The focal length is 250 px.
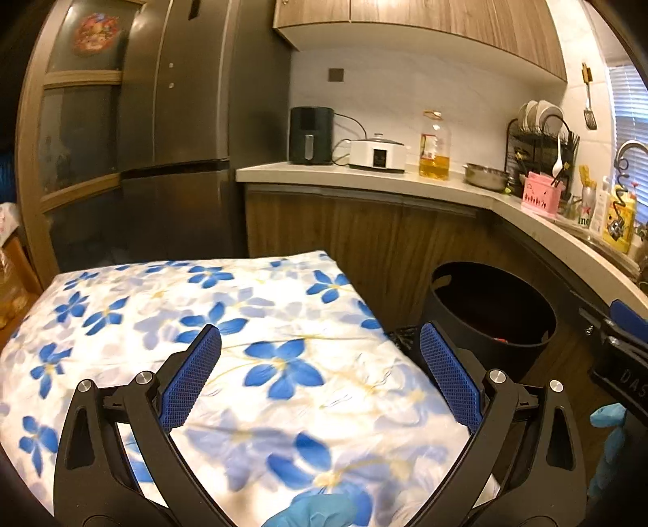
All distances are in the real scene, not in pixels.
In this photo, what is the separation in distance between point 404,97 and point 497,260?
99.2 centimetres

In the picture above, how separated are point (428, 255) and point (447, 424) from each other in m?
0.76

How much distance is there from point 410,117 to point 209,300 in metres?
1.32

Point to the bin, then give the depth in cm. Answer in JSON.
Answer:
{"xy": [490, 320], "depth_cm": 37.9}

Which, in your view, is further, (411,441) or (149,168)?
(149,168)

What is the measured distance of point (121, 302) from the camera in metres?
0.32

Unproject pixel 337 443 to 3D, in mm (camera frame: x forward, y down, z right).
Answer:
(182, 172, 15)

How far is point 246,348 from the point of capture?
0.28 meters

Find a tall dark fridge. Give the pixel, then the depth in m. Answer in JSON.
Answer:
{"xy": [178, 122], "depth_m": 0.727}

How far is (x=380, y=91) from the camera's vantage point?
3.641 ft

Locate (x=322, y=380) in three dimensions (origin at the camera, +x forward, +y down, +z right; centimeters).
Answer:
(25.3, 13.7, 0.1)

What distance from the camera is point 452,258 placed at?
0.85 meters

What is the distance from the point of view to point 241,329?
0.31m

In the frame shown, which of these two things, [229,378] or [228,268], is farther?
[228,268]

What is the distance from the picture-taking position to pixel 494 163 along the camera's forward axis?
110.3cm

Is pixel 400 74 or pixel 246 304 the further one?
pixel 400 74

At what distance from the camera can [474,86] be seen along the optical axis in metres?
0.94

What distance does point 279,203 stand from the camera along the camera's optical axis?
0.93 m

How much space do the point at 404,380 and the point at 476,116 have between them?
144.5cm

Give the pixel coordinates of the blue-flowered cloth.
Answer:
[199,322]
